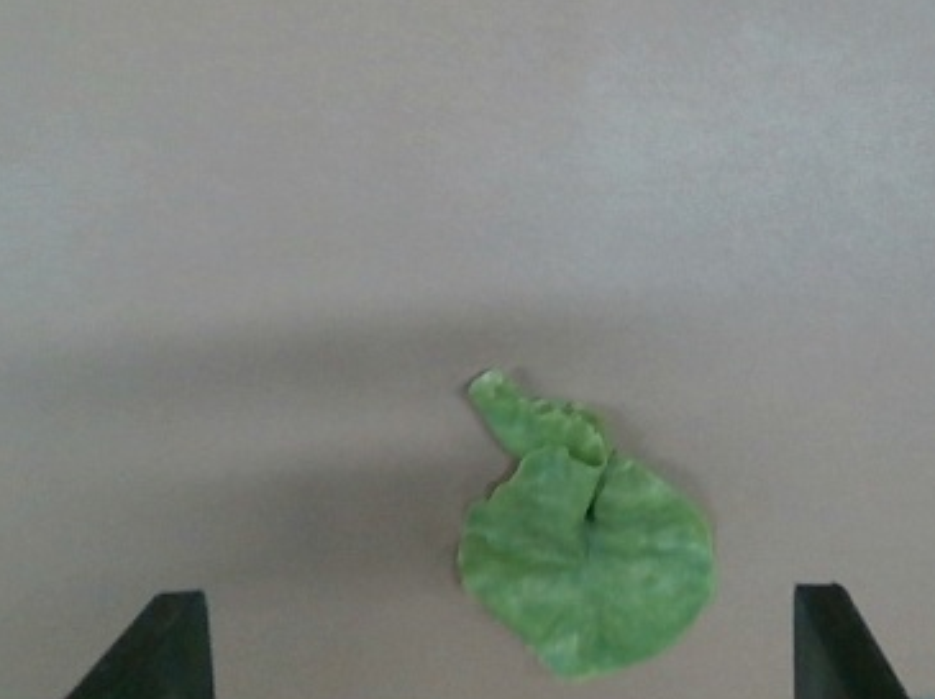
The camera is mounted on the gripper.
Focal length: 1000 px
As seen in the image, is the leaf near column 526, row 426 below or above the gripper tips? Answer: above
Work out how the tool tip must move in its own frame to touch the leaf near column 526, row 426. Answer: 0.6cm to the left; 5.7cm down; 27.8cm forward
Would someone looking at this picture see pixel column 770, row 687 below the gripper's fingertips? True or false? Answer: true
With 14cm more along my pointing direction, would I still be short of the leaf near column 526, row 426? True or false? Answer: true
